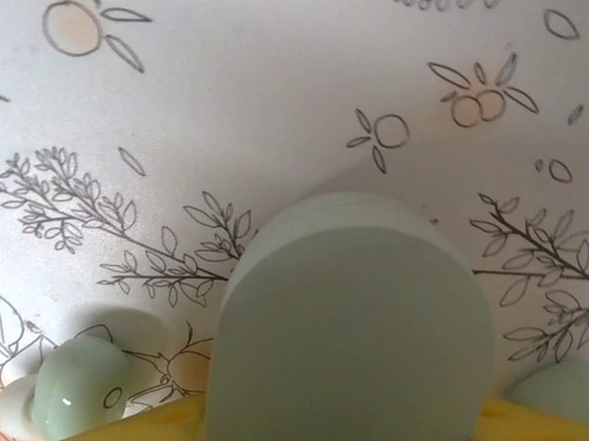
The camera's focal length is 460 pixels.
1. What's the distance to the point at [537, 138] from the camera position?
75 mm
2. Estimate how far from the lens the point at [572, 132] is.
74 mm
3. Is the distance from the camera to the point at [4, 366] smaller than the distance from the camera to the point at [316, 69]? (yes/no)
no
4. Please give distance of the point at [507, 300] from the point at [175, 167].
66 mm
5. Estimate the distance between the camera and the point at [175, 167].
79 mm
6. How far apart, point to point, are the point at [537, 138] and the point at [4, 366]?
110 mm
